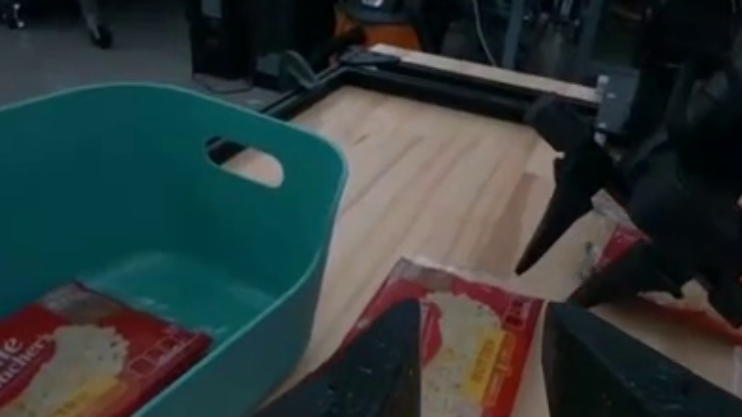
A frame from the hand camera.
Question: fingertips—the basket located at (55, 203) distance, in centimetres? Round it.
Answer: 33 centimetres

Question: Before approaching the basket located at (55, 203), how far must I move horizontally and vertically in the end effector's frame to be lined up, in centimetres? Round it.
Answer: left: 23 centimetres and down: 5 centimetres

